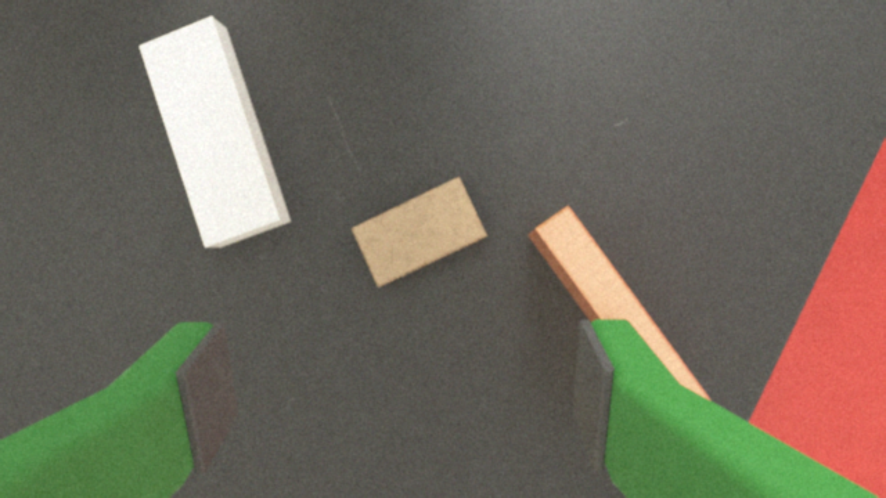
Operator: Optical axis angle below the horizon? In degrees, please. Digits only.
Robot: 84
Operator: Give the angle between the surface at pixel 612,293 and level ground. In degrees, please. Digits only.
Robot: 0
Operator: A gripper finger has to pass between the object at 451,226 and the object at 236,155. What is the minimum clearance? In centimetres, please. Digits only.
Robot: 3
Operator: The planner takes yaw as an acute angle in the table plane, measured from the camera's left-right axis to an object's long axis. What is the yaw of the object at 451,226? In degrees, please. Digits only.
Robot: 25
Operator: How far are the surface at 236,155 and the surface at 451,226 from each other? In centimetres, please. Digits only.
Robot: 10
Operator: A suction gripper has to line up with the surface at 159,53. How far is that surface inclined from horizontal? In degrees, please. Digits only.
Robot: 0
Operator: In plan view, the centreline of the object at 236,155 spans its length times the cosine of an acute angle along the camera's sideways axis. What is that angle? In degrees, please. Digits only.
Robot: 71
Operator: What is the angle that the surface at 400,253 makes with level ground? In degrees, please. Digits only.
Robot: 0
